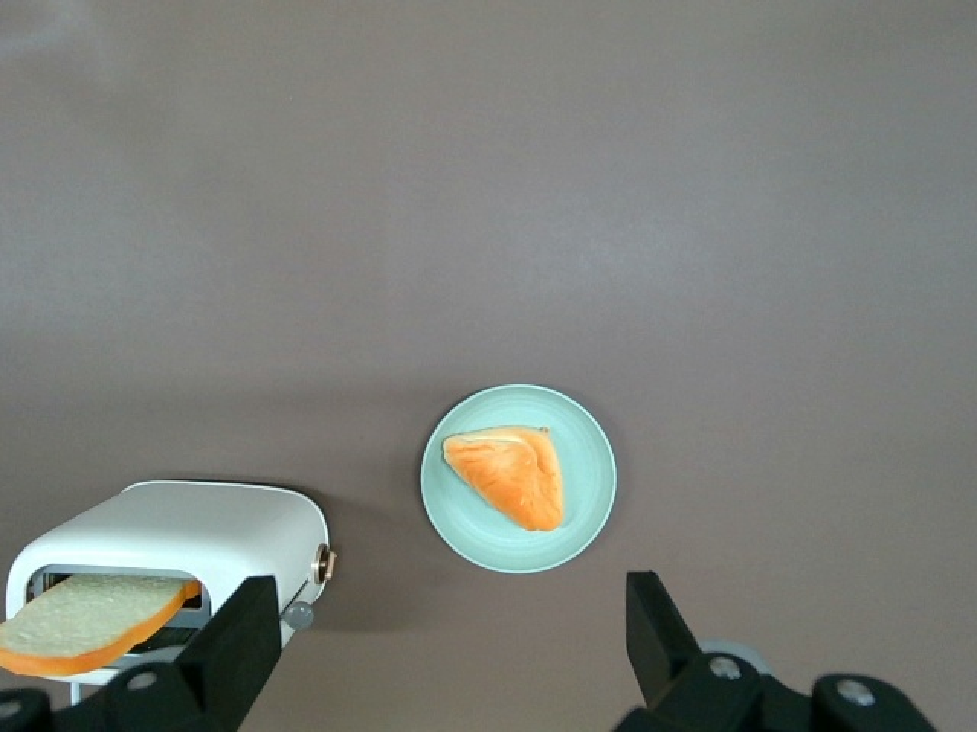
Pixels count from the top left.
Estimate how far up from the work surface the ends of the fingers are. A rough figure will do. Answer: 46cm
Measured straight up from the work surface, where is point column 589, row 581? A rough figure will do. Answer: 0cm
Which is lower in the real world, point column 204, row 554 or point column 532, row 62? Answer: point column 532, row 62
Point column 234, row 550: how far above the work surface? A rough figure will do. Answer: 15cm
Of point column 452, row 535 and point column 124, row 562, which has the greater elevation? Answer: point column 124, row 562
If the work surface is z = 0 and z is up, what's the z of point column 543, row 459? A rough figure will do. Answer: 3cm
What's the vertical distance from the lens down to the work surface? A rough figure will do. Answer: 61cm
